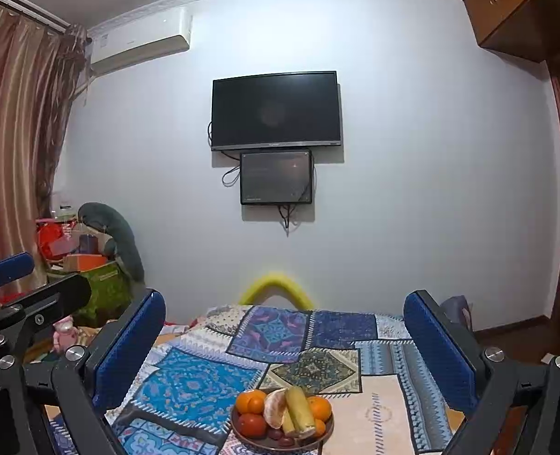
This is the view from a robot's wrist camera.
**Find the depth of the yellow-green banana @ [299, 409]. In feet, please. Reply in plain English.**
The yellow-green banana @ [299, 409] lies at roughly 1.4 ft from the camera.

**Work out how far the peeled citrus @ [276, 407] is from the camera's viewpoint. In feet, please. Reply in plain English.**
From the lens, the peeled citrus @ [276, 407] is about 1.5 ft away.

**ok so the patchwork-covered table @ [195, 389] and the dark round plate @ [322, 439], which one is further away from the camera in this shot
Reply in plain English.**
When the patchwork-covered table @ [195, 389] and the dark round plate @ [322, 439] are compared by camera distance, the farther is the patchwork-covered table.

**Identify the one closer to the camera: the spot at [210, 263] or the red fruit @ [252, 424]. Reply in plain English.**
Comparing the spot at [210, 263] and the red fruit @ [252, 424], the smaller distance from the camera belongs to the red fruit @ [252, 424].

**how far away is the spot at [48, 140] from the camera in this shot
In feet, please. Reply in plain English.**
Relative to the camera, the spot at [48, 140] sits at a depth of 4.9 ft.

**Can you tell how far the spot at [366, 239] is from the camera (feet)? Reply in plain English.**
The z-distance from the camera to the spot at [366, 239] is 5.1 ft.

